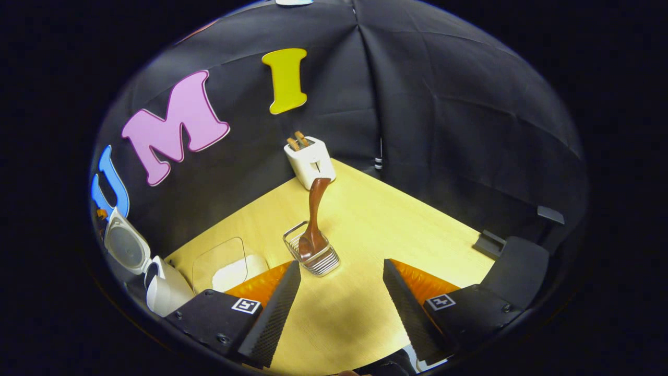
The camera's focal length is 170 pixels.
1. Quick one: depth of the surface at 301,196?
23.7 in
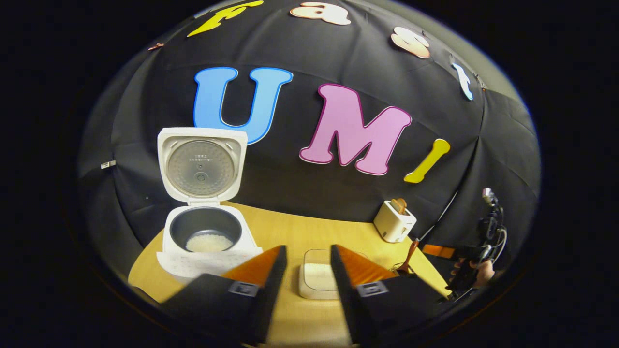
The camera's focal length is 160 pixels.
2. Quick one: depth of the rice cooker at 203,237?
14.7 in
